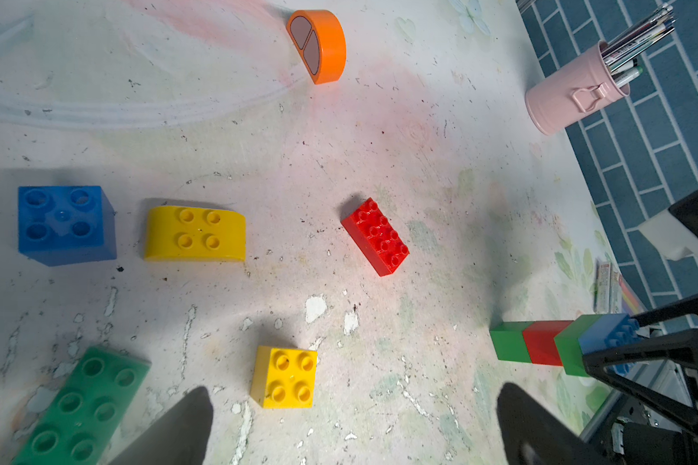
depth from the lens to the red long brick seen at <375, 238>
26.5 cm
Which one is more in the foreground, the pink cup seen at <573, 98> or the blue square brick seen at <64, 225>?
The blue square brick
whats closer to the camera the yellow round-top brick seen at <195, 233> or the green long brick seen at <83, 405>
The green long brick
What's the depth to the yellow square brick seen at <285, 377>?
18.1 cm
